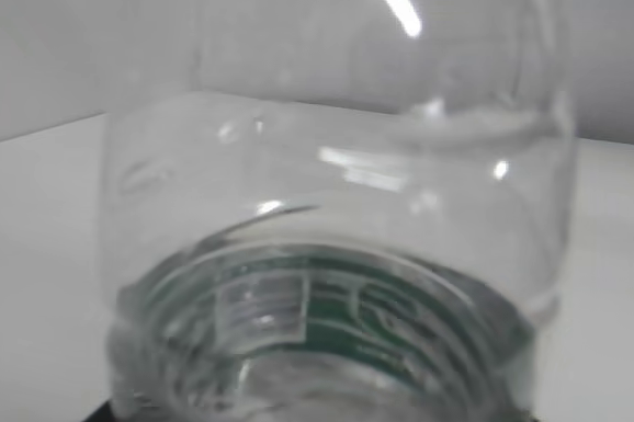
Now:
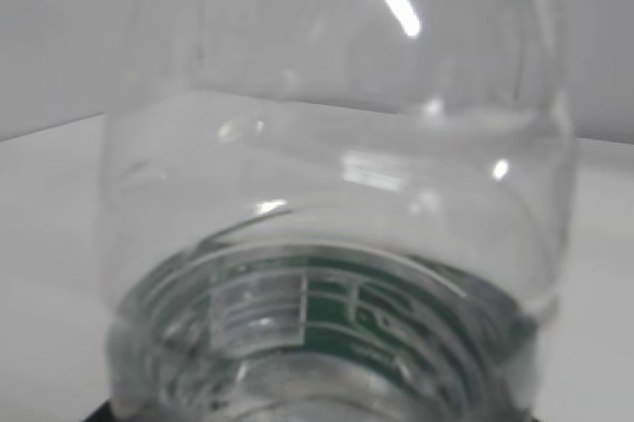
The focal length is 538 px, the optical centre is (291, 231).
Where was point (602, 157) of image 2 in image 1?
[601, 156]
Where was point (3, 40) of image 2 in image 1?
[1, 40]
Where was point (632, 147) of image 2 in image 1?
[630, 146]
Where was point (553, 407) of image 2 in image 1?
[554, 405]
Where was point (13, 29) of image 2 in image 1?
[11, 29]
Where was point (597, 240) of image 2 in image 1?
[596, 239]
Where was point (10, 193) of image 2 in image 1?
[8, 193]
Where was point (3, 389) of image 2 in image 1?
[3, 390]
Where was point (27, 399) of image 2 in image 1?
[27, 400]
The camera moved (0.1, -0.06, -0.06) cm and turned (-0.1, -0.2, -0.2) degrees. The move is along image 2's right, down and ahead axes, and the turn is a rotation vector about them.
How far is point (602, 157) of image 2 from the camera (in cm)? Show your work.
Same point in image 1: (601, 156)
Lens distortion: small
Corrected for the turn = (601, 156) rotated by (0.1, 0.2, 0.2) degrees = (604, 156)
Parallax in x = 604 − 602 = 2 px, too small to triangulate
Estimated depth ≈ 54.2 cm
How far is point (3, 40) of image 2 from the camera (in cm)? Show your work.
Same point in image 1: (1, 40)
Lens distortion: small
Corrected for the turn = (1, 40) rotated by (0.1, 0.2, 0.2) degrees = (4, 38)
Parallax in y = 38 − 40 = -2 px, too small to triangulate
Estimated depth ≈ 45.6 cm
